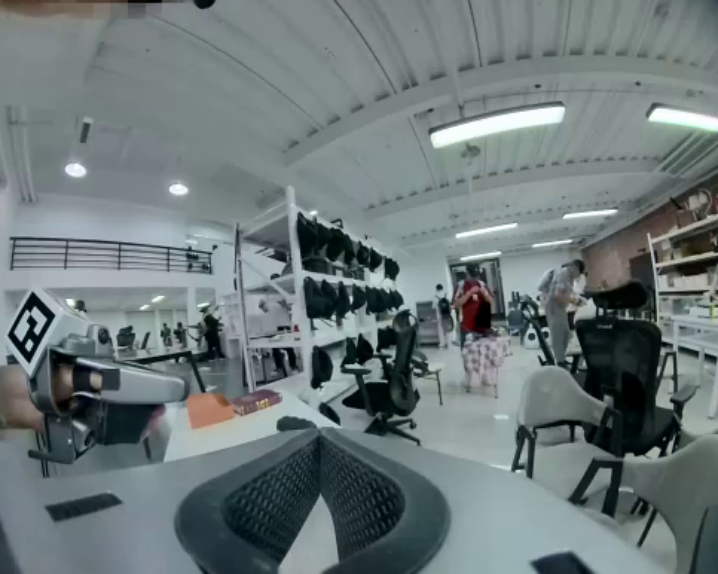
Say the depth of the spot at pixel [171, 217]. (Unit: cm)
roughly 494.6 cm

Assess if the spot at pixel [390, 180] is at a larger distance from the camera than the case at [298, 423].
yes

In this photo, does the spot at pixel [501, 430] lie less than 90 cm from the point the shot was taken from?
no

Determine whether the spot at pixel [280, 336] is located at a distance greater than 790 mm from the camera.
yes

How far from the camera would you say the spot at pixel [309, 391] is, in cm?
roughly 122.6 cm

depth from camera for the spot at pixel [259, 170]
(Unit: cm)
roughly 204.2 cm

